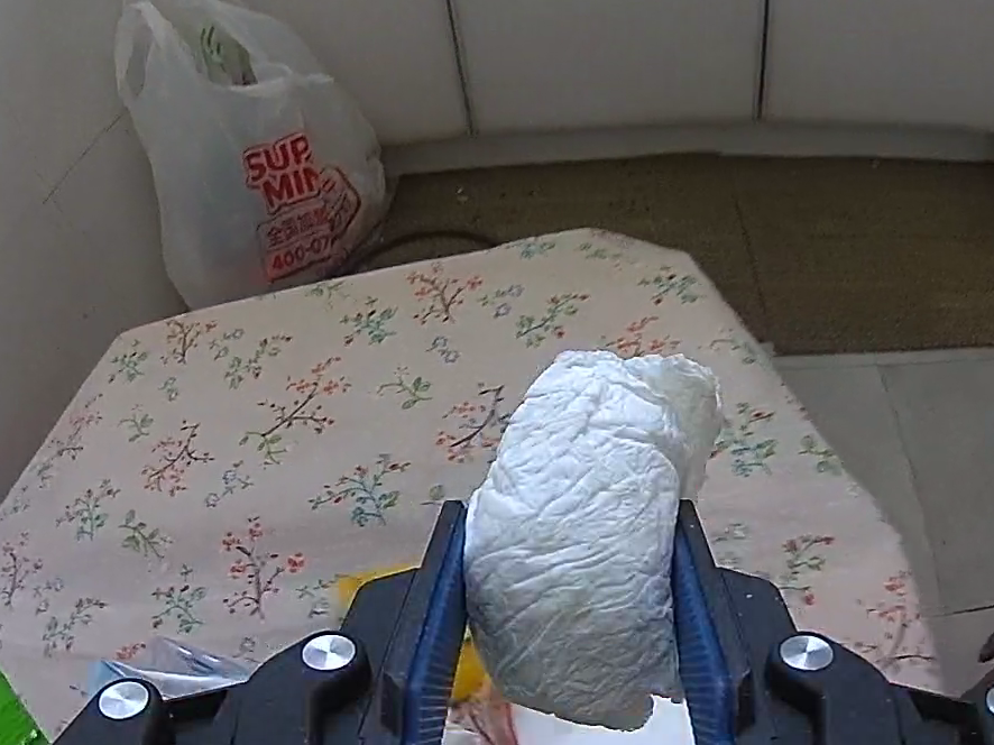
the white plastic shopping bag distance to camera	29 inches
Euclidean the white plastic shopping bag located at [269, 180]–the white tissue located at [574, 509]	30 inches
